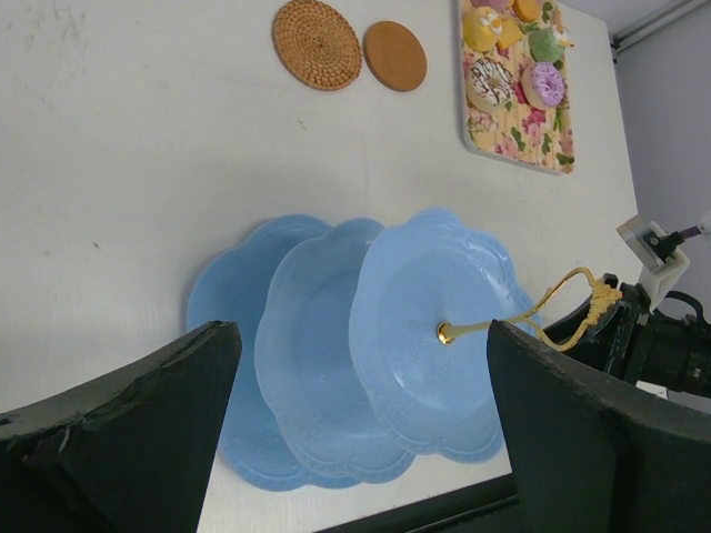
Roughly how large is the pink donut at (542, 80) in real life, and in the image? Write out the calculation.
Physical span ≈ 6.6 cm
Edges: (536, 64), (551, 108)
Apparent span = sqrt((551 - 536)^2 + (108 - 64)^2) = 46 px
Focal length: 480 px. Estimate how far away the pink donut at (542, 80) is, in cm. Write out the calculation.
Depth = focal length * physical span / apparent span = 480 * 6.6 / 46 = 68.9 cm
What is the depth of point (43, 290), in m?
0.363
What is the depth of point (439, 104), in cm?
60.2
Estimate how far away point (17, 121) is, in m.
0.370
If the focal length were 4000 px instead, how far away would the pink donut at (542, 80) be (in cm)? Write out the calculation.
Depth = focal length * physical span / apparent span = 4000 * 6.6 / 46 = 573.9 cm
